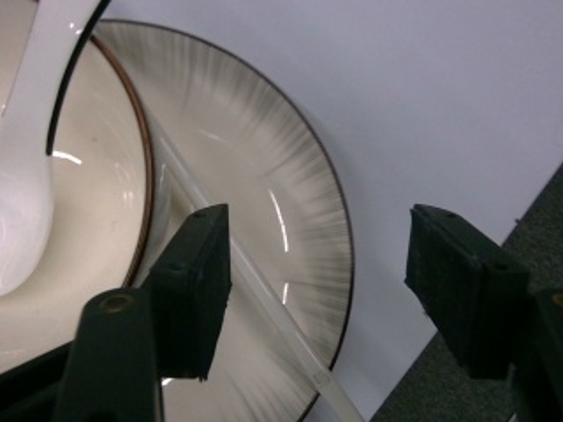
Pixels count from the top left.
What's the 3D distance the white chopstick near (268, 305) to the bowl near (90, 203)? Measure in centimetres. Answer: Around 7.9 cm
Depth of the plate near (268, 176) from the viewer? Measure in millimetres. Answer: Around 161 mm
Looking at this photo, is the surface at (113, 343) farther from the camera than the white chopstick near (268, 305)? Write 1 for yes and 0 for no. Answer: 0
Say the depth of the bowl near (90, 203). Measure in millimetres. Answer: Around 146 mm
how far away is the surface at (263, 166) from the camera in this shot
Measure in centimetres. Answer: Around 16.1 cm
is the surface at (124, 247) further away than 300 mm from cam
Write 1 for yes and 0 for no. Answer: 0
